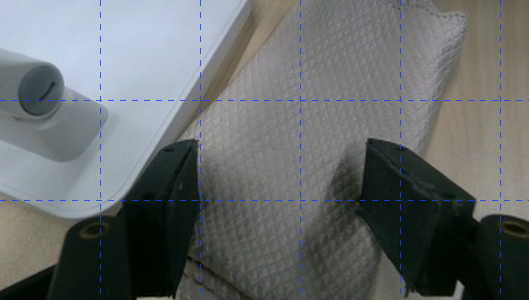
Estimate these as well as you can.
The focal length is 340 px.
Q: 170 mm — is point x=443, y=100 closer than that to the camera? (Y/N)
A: Y
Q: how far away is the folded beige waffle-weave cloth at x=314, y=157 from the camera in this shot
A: From the look of it, the folded beige waffle-weave cloth at x=314, y=157 is 111 mm from the camera.
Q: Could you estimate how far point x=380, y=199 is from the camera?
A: The depth of point x=380, y=199 is 85 mm.
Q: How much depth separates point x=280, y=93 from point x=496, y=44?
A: Subtracting the depth of point x=280, y=93 from that of point x=496, y=44 gives 24 mm.
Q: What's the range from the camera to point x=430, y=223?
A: The distance from the camera to point x=430, y=223 is 66 mm.
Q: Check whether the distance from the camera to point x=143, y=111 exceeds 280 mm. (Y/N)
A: N
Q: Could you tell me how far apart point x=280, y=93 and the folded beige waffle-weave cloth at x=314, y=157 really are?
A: A straight line from point x=280, y=93 to the folded beige waffle-weave cloth at x=314, y=157 would be 28 mm long.
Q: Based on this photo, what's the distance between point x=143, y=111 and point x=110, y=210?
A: The straight-line distance between point x=143, y=111 and point x=110, y=210 is 34 mm.
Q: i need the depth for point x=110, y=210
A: The camera is separated from point x=110, y=210 by 96 mm.
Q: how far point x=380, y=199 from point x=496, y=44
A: From point x=380, y=199 to point x=496, y=44 it is 111 mm.
